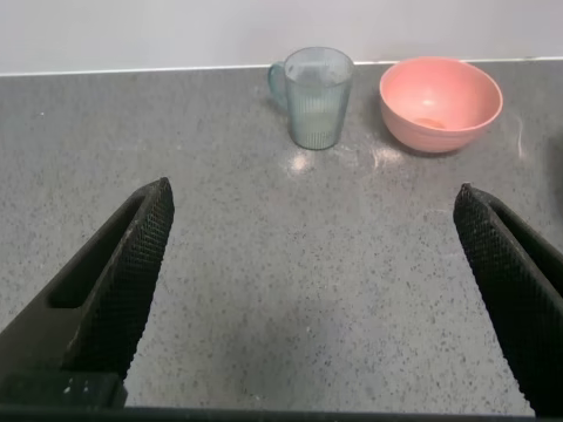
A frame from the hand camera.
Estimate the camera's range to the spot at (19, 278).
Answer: 41 centimetres
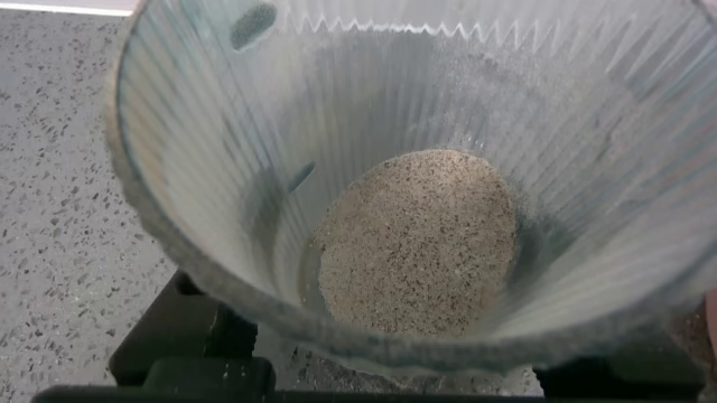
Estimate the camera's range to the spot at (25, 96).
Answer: 21 centimetres
